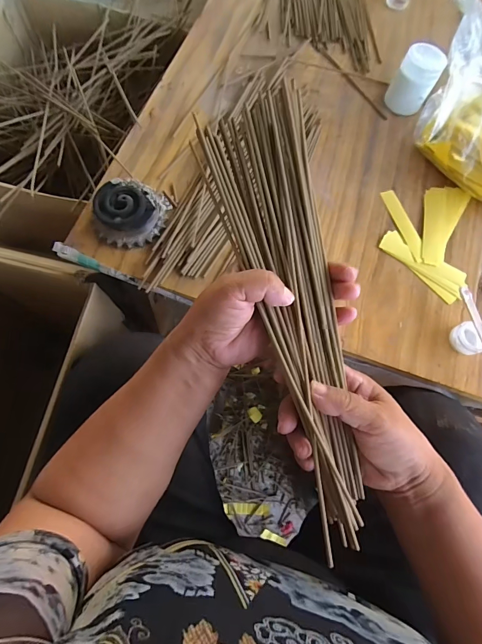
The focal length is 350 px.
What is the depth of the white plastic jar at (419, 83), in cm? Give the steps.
Opposite edges: (434, 45), (394, 114)
Actual size ≈ 11.2 cm
Apparent size = √((434 - 394)² + (114 - 45)²) = 80 px
Distance = focal length · actual size / apparent size = 350 · 11.2 / 80 = 49.0 cm
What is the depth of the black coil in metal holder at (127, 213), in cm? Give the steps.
Opposite edges: (91, 207), (172, 207)
Actual size ≈ 9.6 cm
Apparent size = 172 - 91 = 81 px
Distance = focal length · actual size / apparent size = 350 · 9.6 / 81 = 41.5 cm
